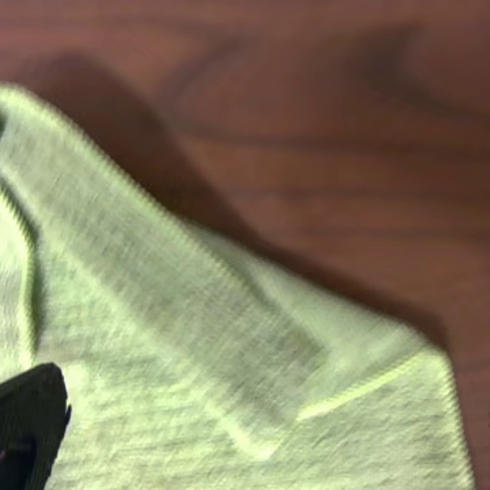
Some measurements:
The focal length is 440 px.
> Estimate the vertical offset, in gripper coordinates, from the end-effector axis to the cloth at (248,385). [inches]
2.4 in down.
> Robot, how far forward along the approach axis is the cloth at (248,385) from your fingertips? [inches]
Around 2.9 in.
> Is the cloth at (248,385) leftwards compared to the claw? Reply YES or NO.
YES.
